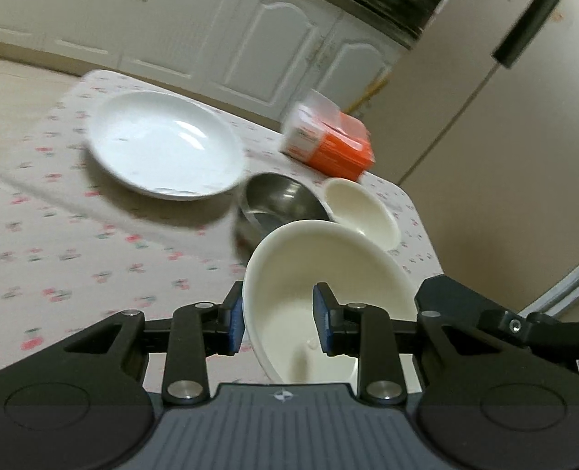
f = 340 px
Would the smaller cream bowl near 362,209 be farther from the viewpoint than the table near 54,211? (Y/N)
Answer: Y
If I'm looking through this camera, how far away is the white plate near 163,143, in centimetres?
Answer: About 34 cm.
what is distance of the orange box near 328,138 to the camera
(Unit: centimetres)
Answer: Around 45 cm.
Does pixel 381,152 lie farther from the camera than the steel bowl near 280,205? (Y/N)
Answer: Y
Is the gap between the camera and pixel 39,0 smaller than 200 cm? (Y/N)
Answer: Y
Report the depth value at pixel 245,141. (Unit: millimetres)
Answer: Its depth is about 440 mm.
